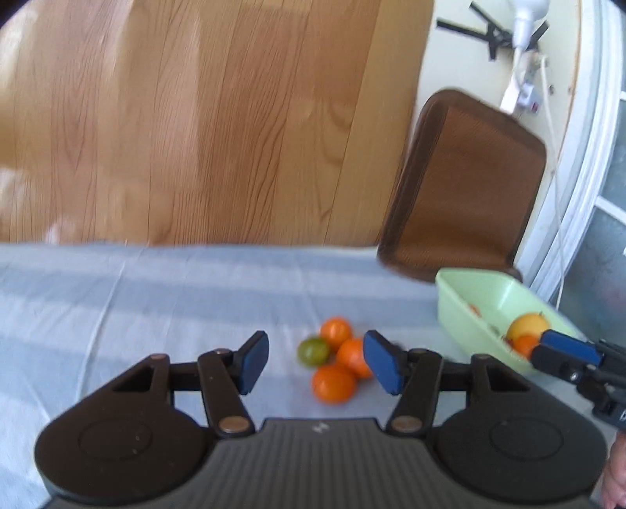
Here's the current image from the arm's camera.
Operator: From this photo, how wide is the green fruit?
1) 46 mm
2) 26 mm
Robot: 2
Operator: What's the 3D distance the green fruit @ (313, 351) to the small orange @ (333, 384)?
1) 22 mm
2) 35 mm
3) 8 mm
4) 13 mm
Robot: 2
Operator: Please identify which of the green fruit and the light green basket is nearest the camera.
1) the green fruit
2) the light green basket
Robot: 1
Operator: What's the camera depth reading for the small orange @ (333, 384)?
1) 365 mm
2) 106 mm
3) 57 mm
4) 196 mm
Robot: 4
